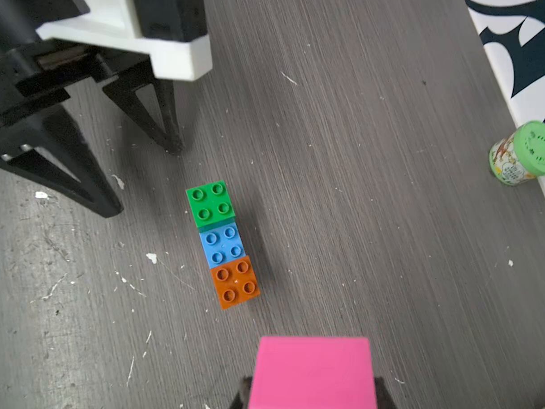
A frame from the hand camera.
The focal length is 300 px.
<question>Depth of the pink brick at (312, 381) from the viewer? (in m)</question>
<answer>0.074 meters.</answer>
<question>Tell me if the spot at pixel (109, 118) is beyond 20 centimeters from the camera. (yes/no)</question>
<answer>Yes.</answer>
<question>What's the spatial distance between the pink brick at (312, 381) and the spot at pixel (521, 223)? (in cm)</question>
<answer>It comes to 43.6 centimeters.</answer>
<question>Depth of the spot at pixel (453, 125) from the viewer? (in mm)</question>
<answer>Around 391 millimeters.</answer>
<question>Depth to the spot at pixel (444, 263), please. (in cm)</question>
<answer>Approximately 32.9 centimeters.</answer>
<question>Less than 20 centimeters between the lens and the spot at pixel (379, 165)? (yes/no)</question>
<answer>No.</answer>
